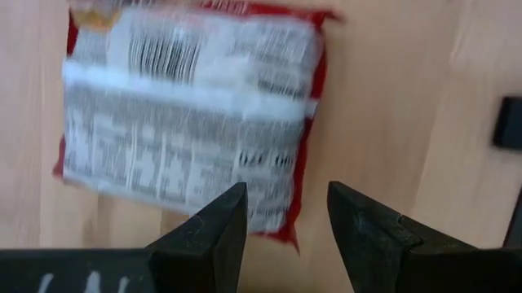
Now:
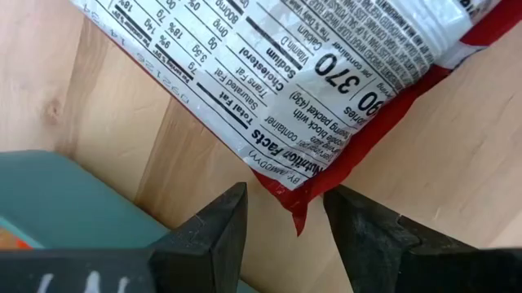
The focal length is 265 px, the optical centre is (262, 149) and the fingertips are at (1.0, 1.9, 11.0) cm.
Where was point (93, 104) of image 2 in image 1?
[114, 222]
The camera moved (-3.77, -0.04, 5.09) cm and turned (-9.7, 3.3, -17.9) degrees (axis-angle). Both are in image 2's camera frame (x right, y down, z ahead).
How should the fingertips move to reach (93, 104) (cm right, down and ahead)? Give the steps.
In image 1: (114, 222)
Lens distortion: small, but there's too little parallax to triangulate reliably
Depth by eye ≈ 11.6 cm
Right of the camera = (x - centre x) * depth / focal length = (93 - 262) * 11.6 / 265 = -7.4 cm
Down from the camera = (y - centre y) * depth / focal length = (104 - 149) * 11.6 / 265 = -2.0 cm
From the fingertips = (right, down, depth) - fingertips = (-7.4, -2.0, 11.6) - (1.0, 1.9, 11.0) = (-8.4, -3.9, 0.6) cm
Between the fingers? no
